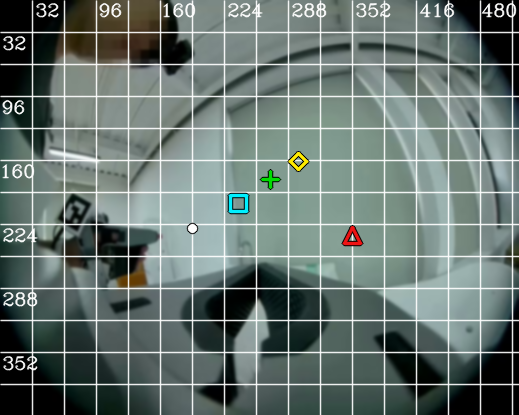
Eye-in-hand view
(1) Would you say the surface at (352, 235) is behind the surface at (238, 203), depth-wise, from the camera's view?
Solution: no
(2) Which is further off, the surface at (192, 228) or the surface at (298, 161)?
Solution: the surface at (192, 228)
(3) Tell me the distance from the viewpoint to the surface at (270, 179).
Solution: 40.3 inches
